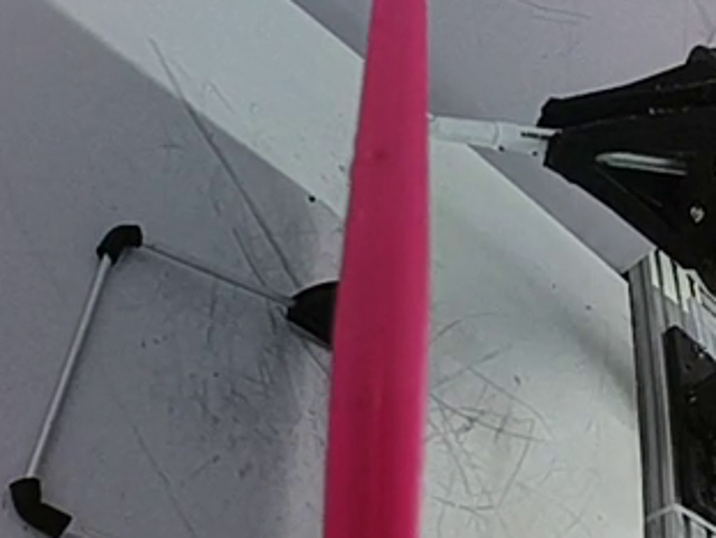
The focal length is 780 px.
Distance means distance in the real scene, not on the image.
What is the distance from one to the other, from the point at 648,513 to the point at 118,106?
17.27 inches

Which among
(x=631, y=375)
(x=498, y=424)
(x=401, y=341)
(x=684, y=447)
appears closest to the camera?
(x=401, y=341)

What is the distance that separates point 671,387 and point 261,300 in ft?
1.212

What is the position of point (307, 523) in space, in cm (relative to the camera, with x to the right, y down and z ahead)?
(-2.3, 11.4, 34.0)

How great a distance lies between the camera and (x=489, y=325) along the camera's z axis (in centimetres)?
52.5

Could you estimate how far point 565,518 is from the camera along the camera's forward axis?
455mm

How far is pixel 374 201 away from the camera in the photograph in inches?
2.47

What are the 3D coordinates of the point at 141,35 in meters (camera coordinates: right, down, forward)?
(-0.138, -0.145, 0.466)

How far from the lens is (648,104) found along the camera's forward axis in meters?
0.269

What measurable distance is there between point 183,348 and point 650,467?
36.9 centimetres

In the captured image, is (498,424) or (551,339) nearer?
(498,424)

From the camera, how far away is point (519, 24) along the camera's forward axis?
2.044 ft

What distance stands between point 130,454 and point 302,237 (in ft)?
0.610

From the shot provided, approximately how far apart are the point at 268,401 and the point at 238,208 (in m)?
0.119

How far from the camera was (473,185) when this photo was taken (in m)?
0.631

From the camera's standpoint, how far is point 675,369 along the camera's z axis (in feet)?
2.022

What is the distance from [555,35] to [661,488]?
14.66 inches

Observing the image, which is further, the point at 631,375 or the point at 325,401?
the point at 631,375

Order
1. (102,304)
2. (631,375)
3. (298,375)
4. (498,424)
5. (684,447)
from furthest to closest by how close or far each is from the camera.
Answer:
(631,375) > (684,447) > (498,424) > (298,375) > (102,304)

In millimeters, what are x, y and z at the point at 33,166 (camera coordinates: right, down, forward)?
(-157, -47, 356)

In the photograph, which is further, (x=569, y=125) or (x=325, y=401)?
(x=325, y=401)

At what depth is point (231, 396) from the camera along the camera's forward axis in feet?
1.168

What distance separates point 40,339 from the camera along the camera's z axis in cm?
30.8
